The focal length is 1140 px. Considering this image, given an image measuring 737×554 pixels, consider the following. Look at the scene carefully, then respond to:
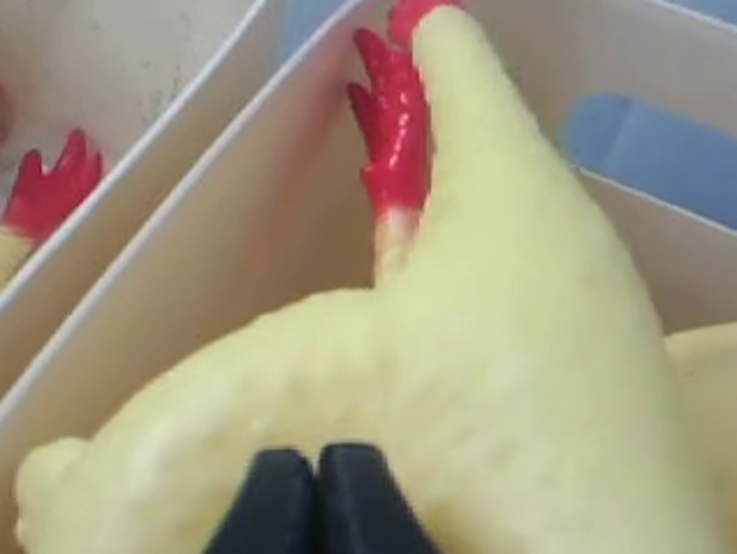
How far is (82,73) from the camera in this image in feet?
1.199

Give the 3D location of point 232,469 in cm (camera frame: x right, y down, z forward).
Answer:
(-1.6, 2.2, 13.2)

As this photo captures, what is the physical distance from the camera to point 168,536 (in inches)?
5.07

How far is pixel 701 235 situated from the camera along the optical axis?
0.995ft

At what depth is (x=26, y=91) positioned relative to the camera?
1.244 feet

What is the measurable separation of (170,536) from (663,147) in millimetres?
396

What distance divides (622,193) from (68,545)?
208 millimetres

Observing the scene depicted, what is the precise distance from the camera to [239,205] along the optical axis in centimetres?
21.9

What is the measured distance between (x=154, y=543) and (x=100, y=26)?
0.252 metres

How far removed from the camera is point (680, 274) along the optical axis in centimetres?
31.4

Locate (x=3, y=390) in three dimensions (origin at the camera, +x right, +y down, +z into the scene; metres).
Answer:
(-0.057, 0.018, 0.177)

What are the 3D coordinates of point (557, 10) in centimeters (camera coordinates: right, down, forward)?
(4.4, -6.3, 26.8)

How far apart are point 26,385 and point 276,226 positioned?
85mm

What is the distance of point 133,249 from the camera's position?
185mm

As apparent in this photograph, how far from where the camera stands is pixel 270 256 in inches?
9.60

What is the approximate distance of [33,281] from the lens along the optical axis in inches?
7.12
